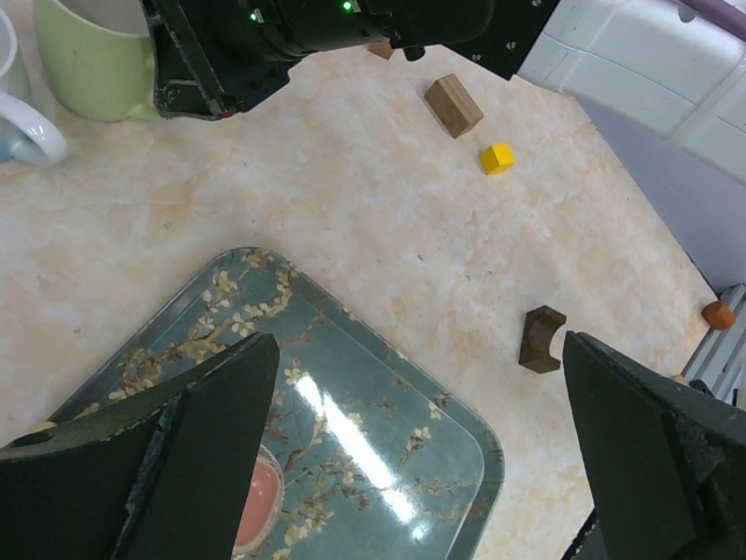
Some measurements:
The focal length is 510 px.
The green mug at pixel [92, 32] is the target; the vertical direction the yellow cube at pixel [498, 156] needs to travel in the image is up.
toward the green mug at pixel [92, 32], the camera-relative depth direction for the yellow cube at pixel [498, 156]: closer
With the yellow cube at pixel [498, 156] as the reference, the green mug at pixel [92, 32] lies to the left in the picture.
